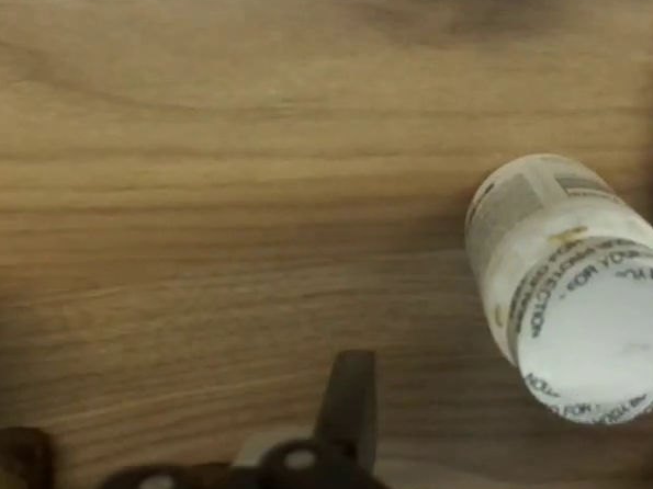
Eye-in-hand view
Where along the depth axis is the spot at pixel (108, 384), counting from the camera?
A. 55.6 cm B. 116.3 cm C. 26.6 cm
C.
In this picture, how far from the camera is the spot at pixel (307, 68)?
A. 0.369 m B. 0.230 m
B.
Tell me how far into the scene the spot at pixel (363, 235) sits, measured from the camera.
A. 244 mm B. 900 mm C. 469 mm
A.
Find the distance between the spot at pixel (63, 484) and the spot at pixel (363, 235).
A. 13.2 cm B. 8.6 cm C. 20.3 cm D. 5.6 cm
A.
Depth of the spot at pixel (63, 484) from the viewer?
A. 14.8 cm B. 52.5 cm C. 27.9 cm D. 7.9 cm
C.
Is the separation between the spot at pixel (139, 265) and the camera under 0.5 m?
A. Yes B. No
A.
